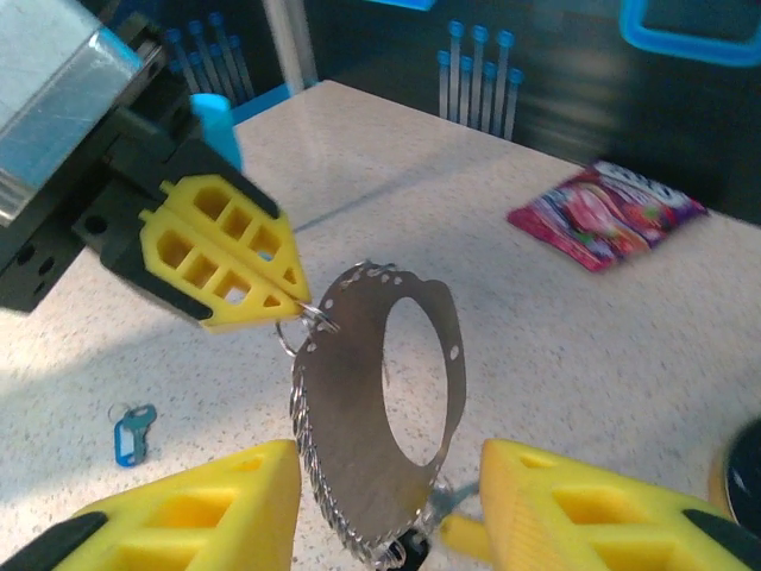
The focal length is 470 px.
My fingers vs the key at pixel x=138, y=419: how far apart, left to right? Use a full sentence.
Lining my fingers up with the key at pixel x=138, y=419 takes a sideways move of 20.6 centimetres to the left.
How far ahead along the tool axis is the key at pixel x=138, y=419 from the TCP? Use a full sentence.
The gripper's remaining advance to be level with the key at pixel x=138, y=419 is 22.9 centimetres.
